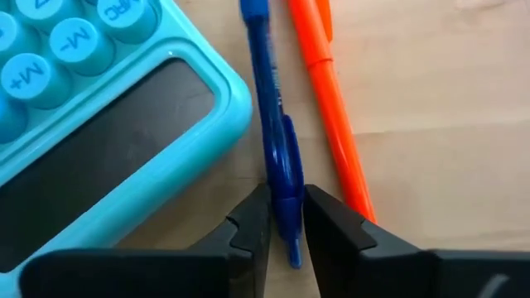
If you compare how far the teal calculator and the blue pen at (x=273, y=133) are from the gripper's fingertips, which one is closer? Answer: blue pen
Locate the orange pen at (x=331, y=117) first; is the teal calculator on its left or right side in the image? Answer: left
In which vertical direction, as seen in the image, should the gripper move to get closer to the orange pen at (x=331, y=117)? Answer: up
